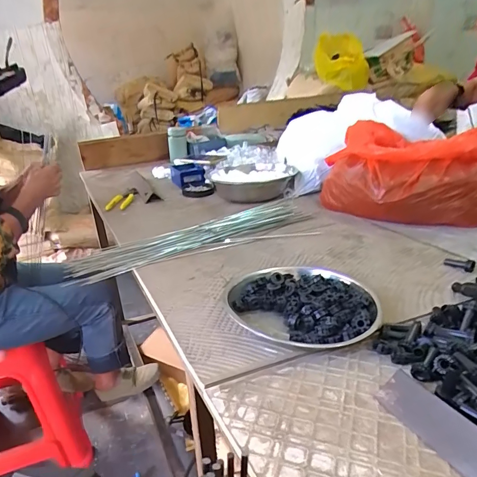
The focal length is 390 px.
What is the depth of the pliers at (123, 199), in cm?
100.7
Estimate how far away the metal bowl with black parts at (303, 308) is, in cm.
49.9
